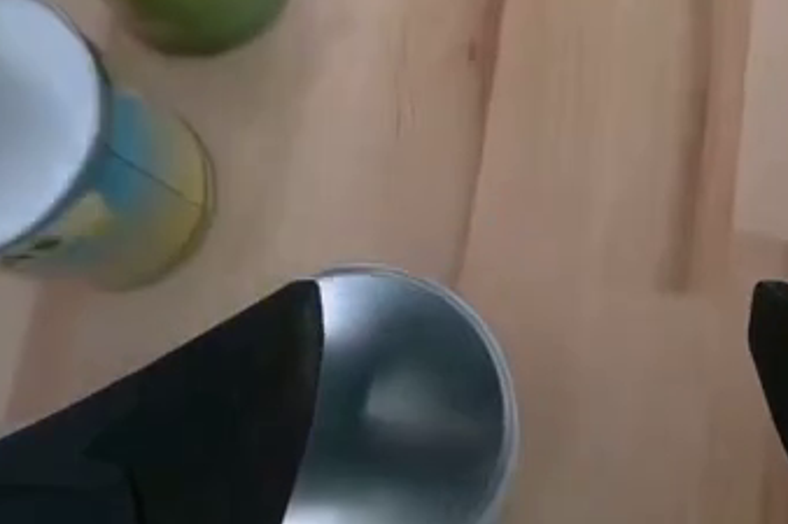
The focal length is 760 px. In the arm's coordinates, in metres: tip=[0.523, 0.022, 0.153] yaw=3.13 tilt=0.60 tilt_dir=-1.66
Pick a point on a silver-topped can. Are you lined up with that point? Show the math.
Silver-topped can: pixel (399, 406)
Where the gripper would land if lowered straight down: (486, 342)
Gap right in the picture ≈ -0.024 m
Gap up in the picture ≈ -0.016 m
Picture right, in the arm's axes = (cos(yaw), sin(yaw)) = (cos(3.13), sin(3.13)) = (-1.000, 0.012)
Picture up, in the arm's axes = (-sin(yaw), cos(yaw)) = (-0.012, -1.000)
Move = gap right × picture right + gap up × picture up = -0.024 × (-1.000, 0.012) + (-0.016) × (-0.012, -1.000) = (0.024, 0.016) m
Goal = tip + move = (0.523, 0.022) + (0.024, 0.016) = (0.547, 0.038) m
Length of the move = √(0.024² + 0.016²) = 0.029 m
Lined up (within 0.02 m)? 0.029 ≥ 0.02, so no
